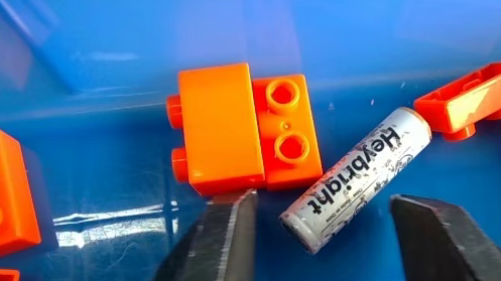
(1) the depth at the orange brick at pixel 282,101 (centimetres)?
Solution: 11
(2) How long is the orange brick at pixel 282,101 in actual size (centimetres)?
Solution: 3
